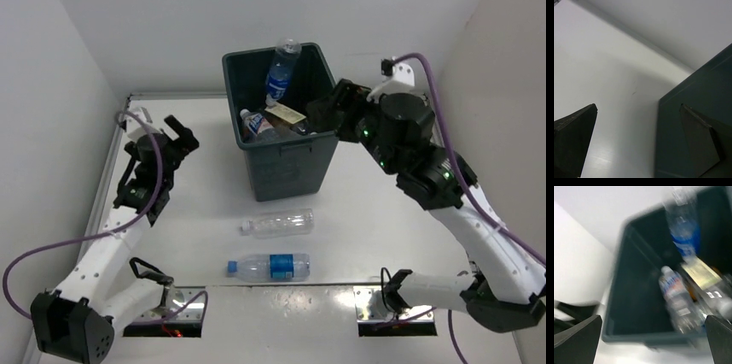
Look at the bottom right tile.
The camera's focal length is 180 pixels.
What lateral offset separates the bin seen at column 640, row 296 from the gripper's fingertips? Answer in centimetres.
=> 3.6 centimeters to the left.
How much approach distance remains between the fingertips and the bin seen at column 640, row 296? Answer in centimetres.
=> The bin seen at column 640, row 296: 21.1 centimeters.
